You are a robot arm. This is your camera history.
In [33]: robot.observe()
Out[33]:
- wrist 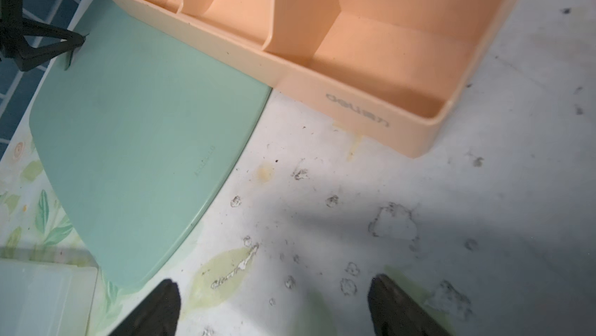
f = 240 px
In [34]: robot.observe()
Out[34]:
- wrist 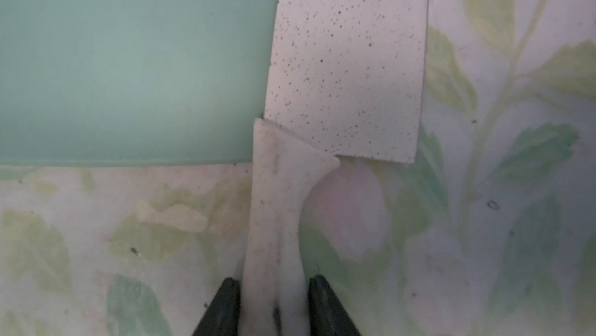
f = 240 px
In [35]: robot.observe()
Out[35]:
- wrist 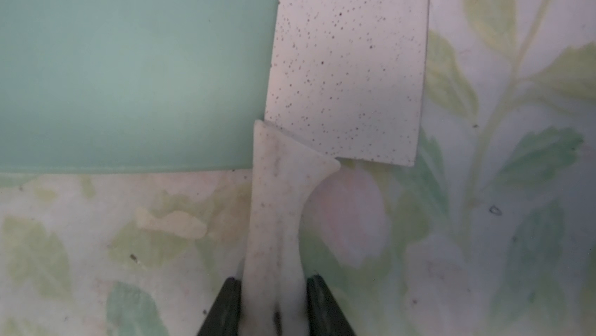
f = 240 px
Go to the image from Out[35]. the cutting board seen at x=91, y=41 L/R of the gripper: Left.
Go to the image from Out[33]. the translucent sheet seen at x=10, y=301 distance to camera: 0.211 meters.
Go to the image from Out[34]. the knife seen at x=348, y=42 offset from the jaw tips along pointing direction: 0.051 meters.
